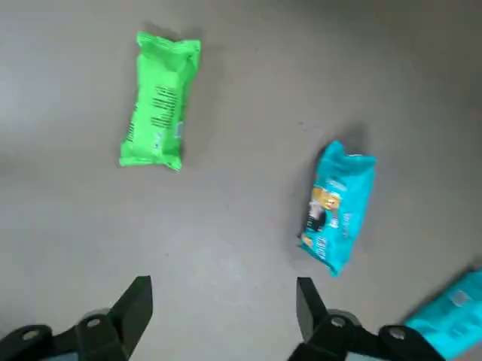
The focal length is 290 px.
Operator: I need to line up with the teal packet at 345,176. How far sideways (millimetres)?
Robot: Looks like 100mm to the right.
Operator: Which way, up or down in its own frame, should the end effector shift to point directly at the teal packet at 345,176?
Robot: Go up.
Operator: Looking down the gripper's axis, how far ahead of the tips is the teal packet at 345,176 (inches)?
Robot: Around 4in to go.
